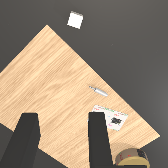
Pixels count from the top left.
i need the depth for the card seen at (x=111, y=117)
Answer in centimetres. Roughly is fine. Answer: 47 cm
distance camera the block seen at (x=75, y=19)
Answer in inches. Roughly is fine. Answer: 13 in
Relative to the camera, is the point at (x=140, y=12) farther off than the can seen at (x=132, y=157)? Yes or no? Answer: no
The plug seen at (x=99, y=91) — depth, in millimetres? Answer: 422 mm
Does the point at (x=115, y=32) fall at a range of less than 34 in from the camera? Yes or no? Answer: yes
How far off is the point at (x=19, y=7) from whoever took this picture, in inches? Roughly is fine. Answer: 14 in
